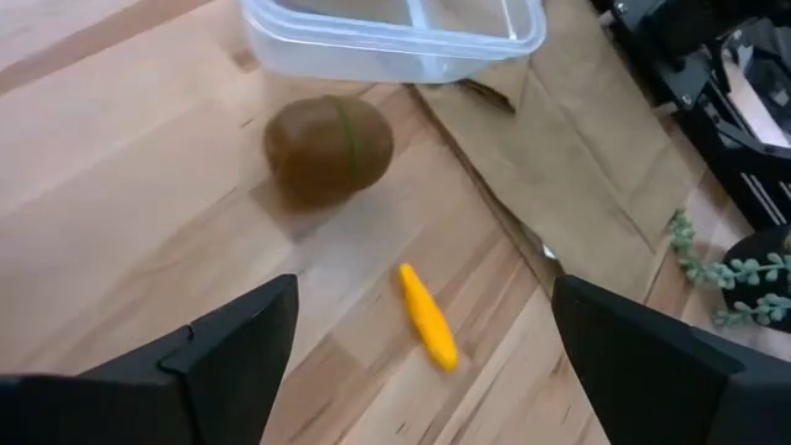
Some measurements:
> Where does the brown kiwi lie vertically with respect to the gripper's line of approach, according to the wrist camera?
The gripper's vertical error to the brown kiwi, expressed in its own frame, is 2.5 centimeters up.
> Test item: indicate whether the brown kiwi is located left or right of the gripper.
To grasp the brown kiwi, the jaws have to slide left.
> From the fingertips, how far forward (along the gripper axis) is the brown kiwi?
For the fingertips to be even with the brown kiwi, the arm must advance 9.0 centimeters.
